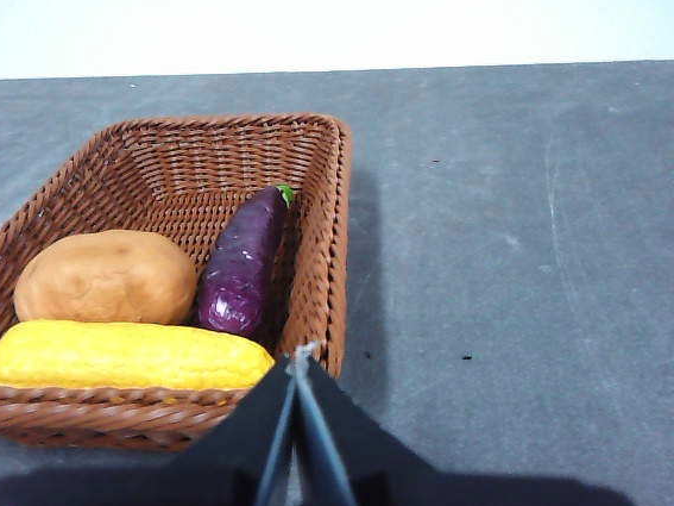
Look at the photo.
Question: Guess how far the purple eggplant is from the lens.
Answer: about 263 mm

